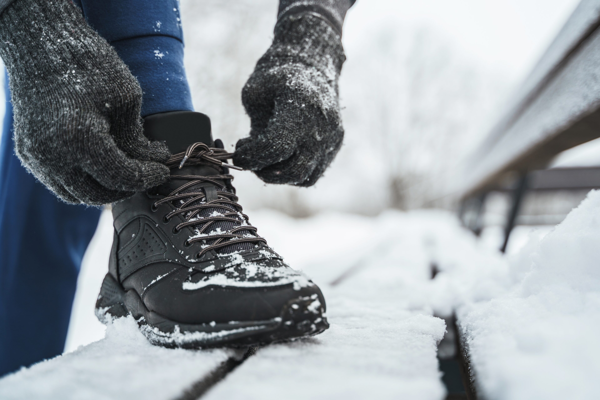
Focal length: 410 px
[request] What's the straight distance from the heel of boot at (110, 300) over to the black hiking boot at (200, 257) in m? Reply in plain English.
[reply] Around 0.148 m, point to point.
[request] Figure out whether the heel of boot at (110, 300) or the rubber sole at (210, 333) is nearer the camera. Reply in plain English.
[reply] The rubber sole is closer to the camera.
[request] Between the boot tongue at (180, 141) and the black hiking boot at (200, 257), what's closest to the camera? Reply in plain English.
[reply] the black hiking boot
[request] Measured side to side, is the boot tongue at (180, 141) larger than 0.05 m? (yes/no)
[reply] yes
